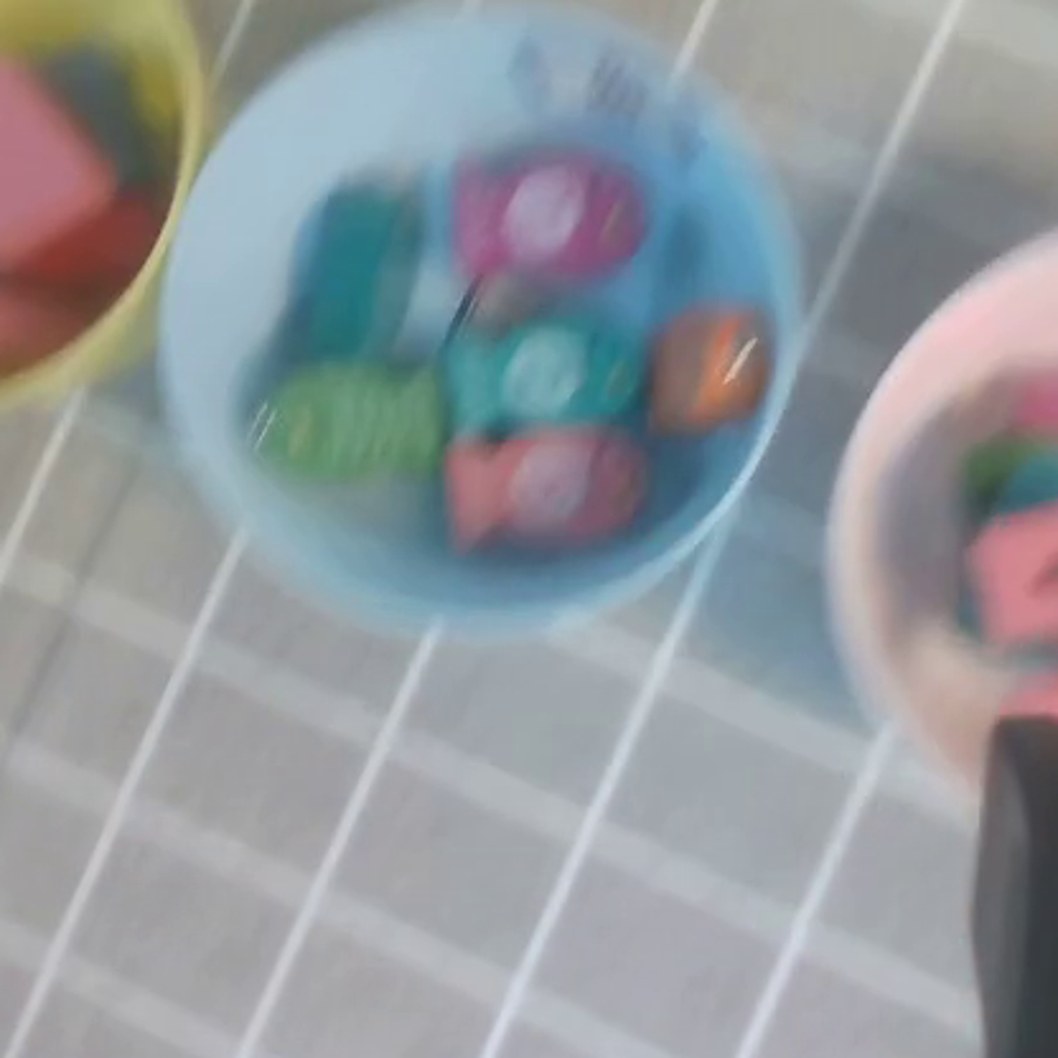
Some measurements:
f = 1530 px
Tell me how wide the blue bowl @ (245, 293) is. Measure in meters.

Best guess: 0.120m.

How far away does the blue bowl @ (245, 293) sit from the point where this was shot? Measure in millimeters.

Around 308mm.

